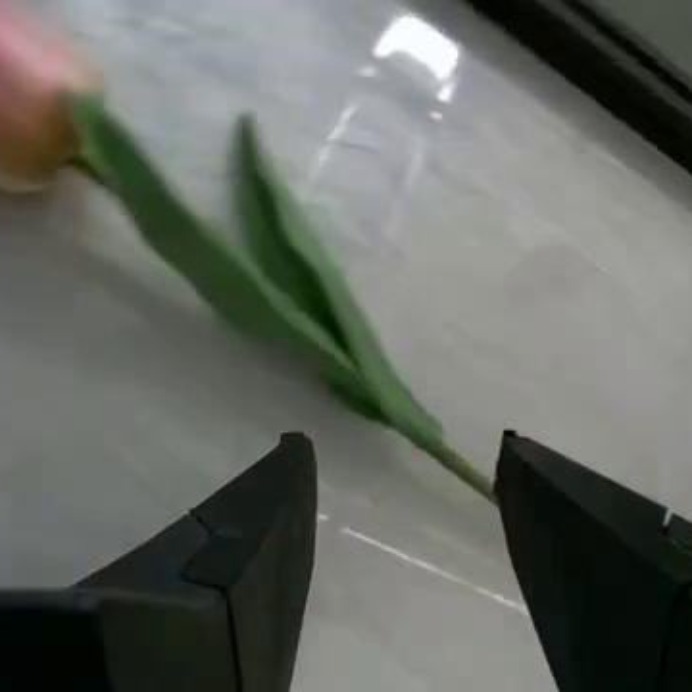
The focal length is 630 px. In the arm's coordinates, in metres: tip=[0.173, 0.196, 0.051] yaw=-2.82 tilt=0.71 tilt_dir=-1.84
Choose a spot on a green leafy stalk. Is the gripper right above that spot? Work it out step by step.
Green leafy stalk: pixel (148, 212)
Where the gripper would land: (298, 471)
Gap right in the picture ~ -0.043 m
Gap up in the picture ~ 0.054 m
Picture right, in the arm's axes = (cos(yaw), sin(yaw)) = (cos(-2.82), sin(-2.82)) = (-0.949, -0.316)
Picture up, in the arm's axes = (-sin(yaw), cos(yaw)) = (0.316, -0.949)
Move = gap right * picture right + gap up * picture up = -0.043 * (-0.949, -0.316) + 0.054 * (0.316, -0.949) = (0.058, -0.038) m
New position = tip + move = (0.173, 0.196) + (0.058, -0.038) = (0.231, 0.158) m
Distance to move = sqrt(0.058**2 + (-0.038)**2) = 0.069 m
Lined up (within 0.02 m)? 0.069 >= 0.02, so no
